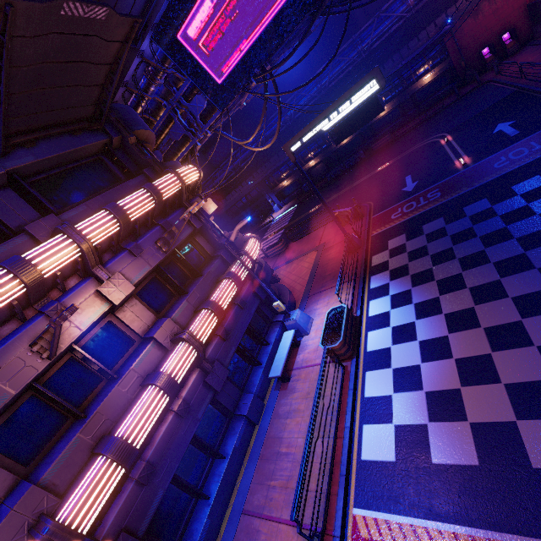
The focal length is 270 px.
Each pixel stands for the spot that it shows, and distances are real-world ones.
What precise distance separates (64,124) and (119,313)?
267 inches

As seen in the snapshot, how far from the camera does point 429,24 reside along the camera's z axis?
28938 mm

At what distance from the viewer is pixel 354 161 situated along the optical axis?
3275cm

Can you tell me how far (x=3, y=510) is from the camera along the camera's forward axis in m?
5.58

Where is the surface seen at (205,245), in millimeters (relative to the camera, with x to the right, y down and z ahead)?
(-3082, -1188, 12891)

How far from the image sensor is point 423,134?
25000 millimetres

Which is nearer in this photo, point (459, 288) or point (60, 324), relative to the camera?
point (60, 324)

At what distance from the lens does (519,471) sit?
211 inches

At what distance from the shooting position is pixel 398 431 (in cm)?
735

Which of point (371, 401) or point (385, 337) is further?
point (385, 337)

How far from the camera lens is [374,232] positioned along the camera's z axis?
1692cm

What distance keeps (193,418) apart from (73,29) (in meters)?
11.4

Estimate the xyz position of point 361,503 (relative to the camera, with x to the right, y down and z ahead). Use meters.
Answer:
(2.24, 5.74, 6.67)

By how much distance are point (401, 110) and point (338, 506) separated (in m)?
37.1

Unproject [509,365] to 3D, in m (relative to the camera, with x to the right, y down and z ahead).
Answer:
(6.02, 2.40, 6.82)

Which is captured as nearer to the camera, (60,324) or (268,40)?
(60,324)

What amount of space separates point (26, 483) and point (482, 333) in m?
12.0

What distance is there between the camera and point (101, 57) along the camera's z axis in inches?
322

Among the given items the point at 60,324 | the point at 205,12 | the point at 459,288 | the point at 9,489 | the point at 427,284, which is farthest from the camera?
the point at 205,12

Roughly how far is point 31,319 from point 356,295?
11.8 meters

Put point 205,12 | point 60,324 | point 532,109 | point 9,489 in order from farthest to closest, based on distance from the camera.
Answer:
point 532,109 → point 205,12 → point 9,489 → point 60,324

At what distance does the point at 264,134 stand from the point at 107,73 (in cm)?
2917

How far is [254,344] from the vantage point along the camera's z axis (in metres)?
13.2
